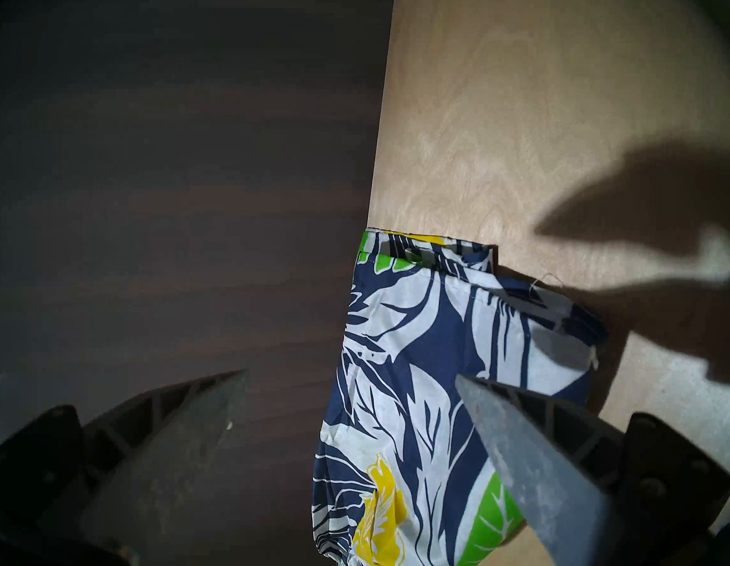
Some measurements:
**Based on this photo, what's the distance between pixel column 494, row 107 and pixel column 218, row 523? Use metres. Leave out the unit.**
2.24

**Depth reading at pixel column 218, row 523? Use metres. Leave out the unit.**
1.54

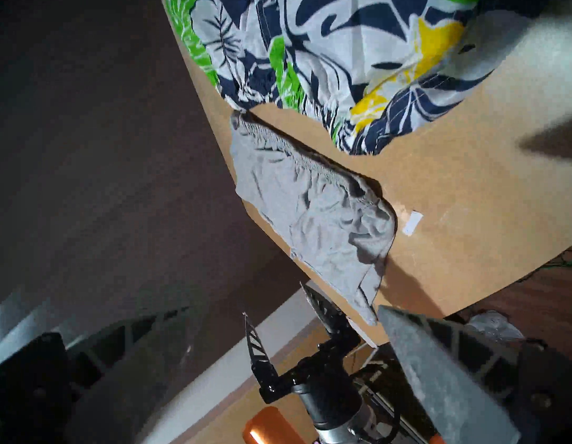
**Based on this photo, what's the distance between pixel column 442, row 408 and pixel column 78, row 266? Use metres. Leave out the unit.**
1.53

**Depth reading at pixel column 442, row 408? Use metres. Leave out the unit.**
0.06

